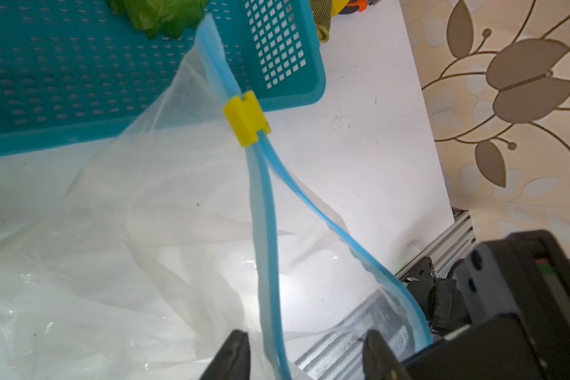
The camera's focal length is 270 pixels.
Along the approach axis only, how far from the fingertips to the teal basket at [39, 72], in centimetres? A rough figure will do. 22
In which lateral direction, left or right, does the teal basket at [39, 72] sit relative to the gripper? left
